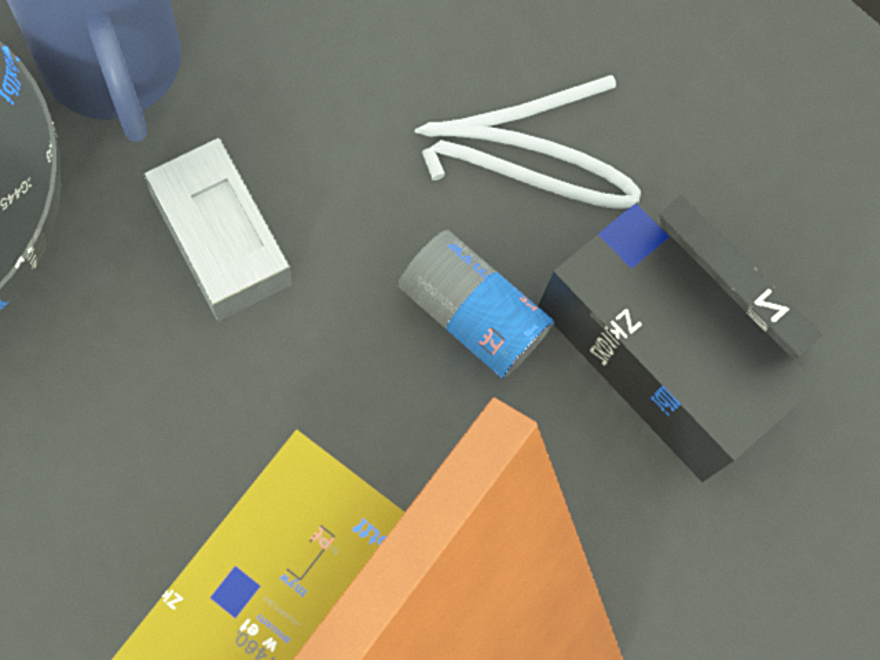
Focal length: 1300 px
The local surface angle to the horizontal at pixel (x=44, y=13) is 90 degrees.
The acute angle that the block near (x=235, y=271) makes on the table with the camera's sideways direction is 61 degrees.
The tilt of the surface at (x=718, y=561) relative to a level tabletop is 0 degrees.
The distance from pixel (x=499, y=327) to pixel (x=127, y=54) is 198 millimeters.
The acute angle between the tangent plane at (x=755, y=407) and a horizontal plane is 0 degrees.
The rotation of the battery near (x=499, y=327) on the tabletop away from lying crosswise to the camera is 42 degrees.
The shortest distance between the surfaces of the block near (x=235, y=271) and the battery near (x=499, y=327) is 47 millimeters.
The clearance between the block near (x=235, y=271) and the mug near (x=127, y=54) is 14 millimeters.
